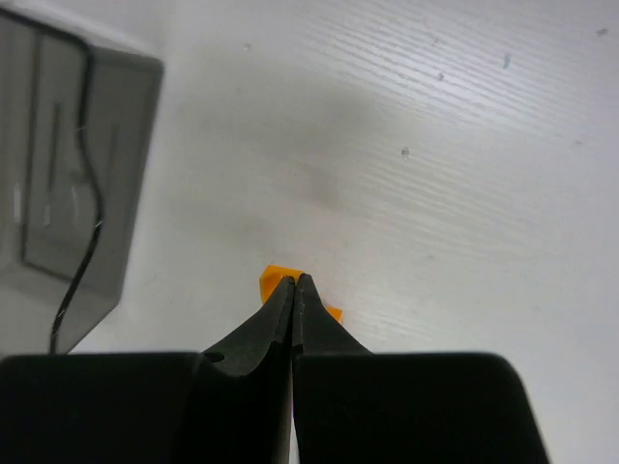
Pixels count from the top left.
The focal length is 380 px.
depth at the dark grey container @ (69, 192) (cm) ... 22.6
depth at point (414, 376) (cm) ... 3.2
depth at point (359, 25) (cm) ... 18.0
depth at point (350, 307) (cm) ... 23.2
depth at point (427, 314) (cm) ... 22.8
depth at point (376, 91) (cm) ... 18.9
